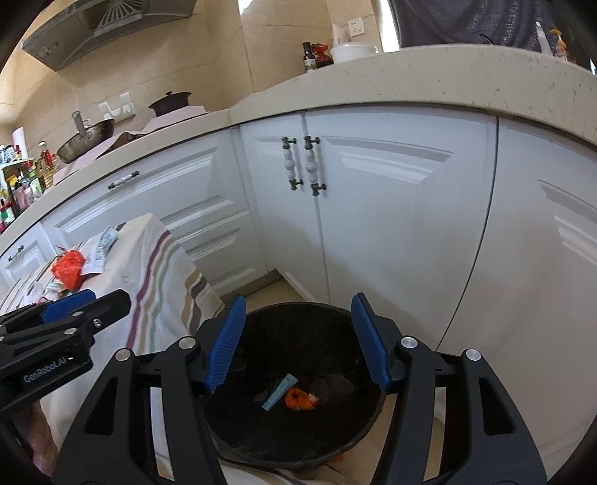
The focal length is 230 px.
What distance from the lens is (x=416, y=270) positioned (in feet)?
1.052

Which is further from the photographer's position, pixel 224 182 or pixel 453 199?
pixel 224 182

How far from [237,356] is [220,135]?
0.655 meters

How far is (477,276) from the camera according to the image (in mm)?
224

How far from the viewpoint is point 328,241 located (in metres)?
0.518

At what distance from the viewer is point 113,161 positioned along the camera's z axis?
500mm

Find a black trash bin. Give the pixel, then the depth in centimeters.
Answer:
(373, 410), 20.9 centimeters

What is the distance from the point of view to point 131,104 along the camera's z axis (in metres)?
0.768

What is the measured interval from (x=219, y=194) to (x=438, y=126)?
71.7 cm

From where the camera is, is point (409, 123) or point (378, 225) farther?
point (378, 225)

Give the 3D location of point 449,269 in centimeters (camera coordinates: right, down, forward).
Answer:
(20.3, 3.9, 26.3)

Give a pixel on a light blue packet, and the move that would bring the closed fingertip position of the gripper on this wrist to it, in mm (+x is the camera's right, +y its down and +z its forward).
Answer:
(280,392), offset (-35, 234, 216)

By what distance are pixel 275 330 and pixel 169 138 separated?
62.4cm

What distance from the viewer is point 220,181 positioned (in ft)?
2.452

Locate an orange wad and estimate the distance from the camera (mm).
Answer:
[298, 398], 333 mm

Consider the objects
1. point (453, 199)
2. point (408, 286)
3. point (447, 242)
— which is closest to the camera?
point (453, 199)

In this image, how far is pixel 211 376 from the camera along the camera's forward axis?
0.064m

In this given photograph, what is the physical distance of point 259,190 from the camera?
30.45 inches

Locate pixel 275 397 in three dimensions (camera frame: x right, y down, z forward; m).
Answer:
(-0.043, 0.278, 0.340)

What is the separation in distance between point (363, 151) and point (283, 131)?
23.7cm
